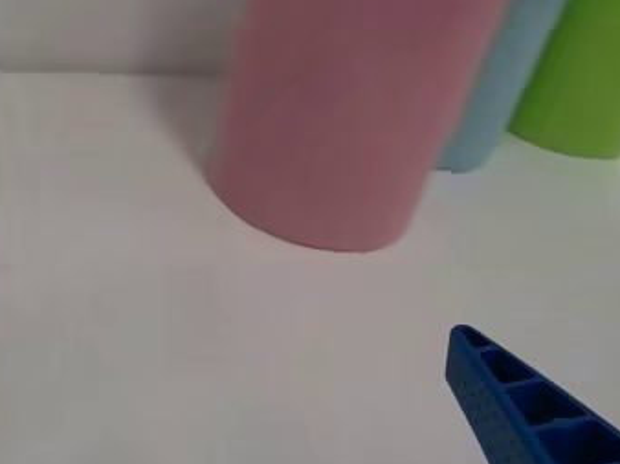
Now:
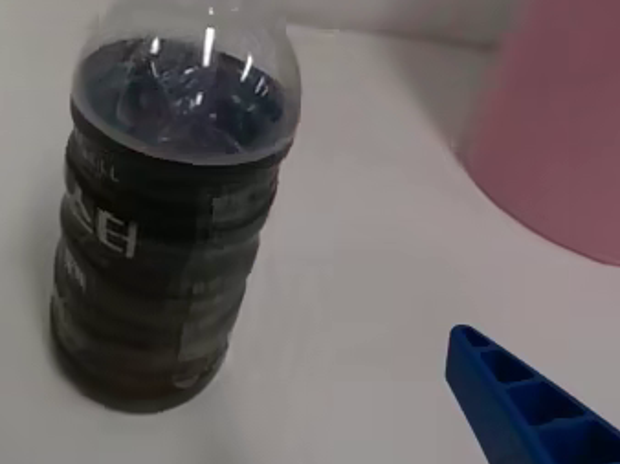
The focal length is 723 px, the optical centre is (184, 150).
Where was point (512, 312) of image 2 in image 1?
[247, 308]
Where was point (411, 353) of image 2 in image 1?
[158, 361]
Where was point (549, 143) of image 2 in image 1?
[265, 158]
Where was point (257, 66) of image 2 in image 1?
out of view
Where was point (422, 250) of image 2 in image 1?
[171, 268]
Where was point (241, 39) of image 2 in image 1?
out of view
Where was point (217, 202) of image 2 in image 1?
out of view
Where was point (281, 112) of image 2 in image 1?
out of view
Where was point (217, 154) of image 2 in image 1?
out of view
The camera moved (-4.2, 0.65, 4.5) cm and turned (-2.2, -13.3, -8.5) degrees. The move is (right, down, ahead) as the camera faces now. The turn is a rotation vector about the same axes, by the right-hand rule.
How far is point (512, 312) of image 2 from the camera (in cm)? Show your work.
In image 1: (247, 308)
Lens distortion: small
Corrected for the turn = (247, 308) rotated by (2.2, 13.3, 8.5) degrees = (397, 306)
Parallax in x = 397 - 512 = -115 px
Pixels from centre = 397 - 184 = 213 px
Depth = (focal length × move right - pixels from centre × move ahead) / parallax = (723 × (-4.2) - 213 × 4.5) / (-115) = (-3036.6 - 958.5) / (-115) = -3995.1 / (-115) = 34.7 cm
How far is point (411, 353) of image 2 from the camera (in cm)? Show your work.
In image 1: (158, 361)
Lens distortion: small
Corrected for the turn = (158, 361) rotated by (2.2, 13.3, 8.5) degrees = (297, 340)
Parallax in x = 297 - 411 = -114 px
Pixels from centre = 297 - 184 = 113 px
Depth = (focal length × move right - pixels from centre × move ahead) / parallax = (723 × (-4.2) - 113 × 4.5) / (-114) = (-3036.6 - 508.5) / (-114) = -3545.1 / (-114) = 31.1 cm
